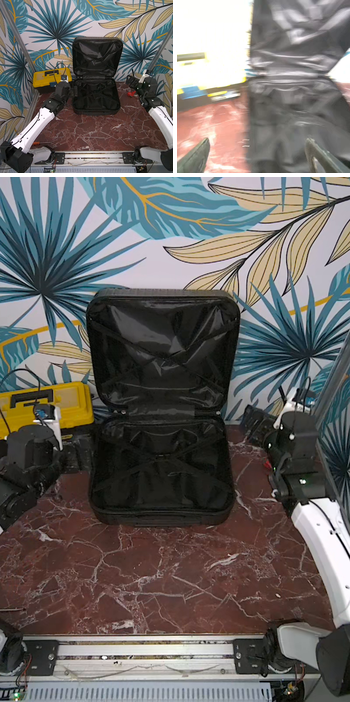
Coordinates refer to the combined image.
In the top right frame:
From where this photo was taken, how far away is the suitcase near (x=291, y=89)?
485 mm.
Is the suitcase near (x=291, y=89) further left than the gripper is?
No.
